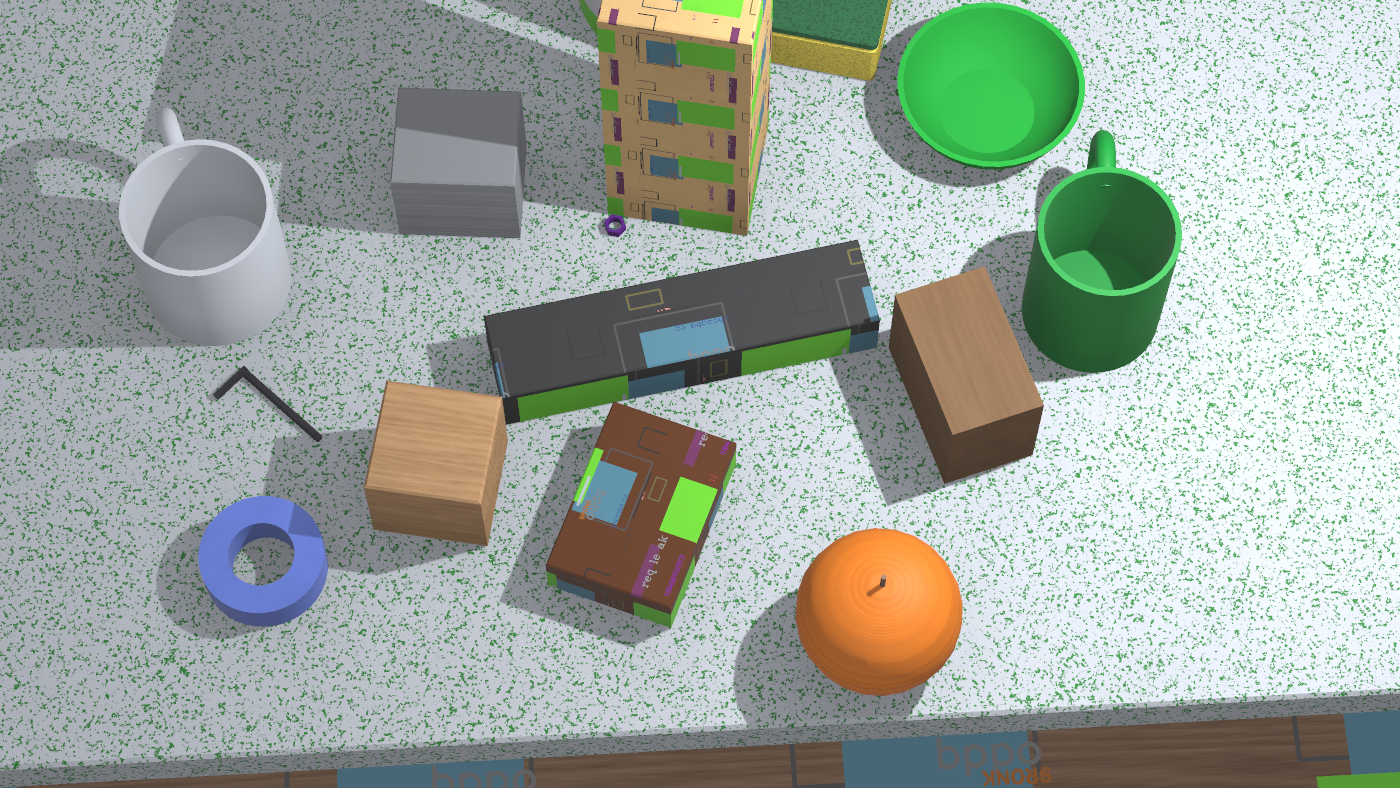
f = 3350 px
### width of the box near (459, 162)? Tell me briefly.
Approximately 0.07 m.

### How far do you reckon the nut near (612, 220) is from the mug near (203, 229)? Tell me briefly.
Just about 0.21 m.

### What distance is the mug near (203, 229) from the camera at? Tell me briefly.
About 1.69 m.

